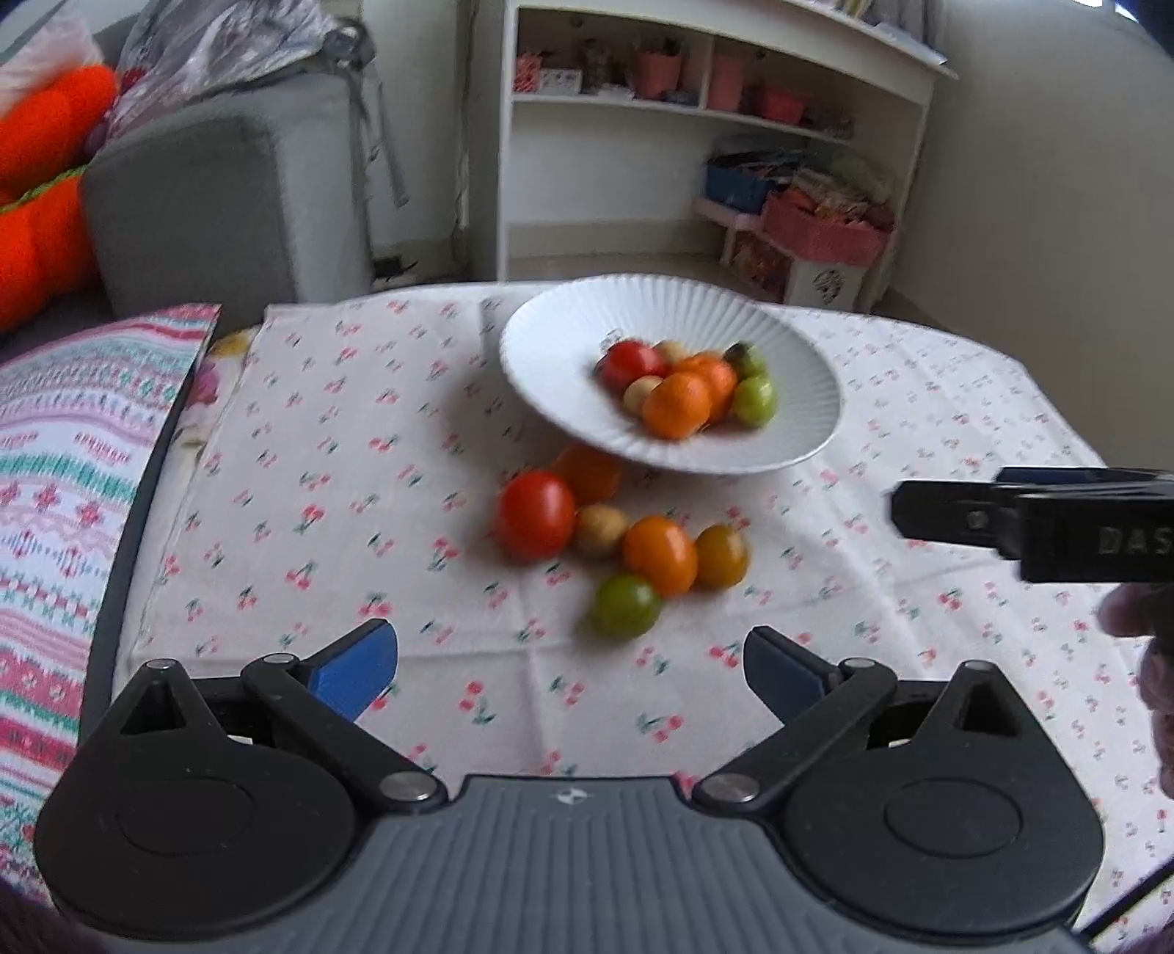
Please work out how wide the small orange fruit located at <674, 412> is.
Answer:
Around 4.0 centimetres
Pick the nearer of the small orange fruit located at <674, 412> and the plate.
Answer:
The small orange fruit
With the gripper opened to 1.6 centimetres, will the red tomato located at <536, 505> fit between the fingers? True or false?
Answer:
False
Could you figure out which of the cherry-print cloth and the red tomato located at <536, 505> is farther away?
Answer:
The cherry-print cloth
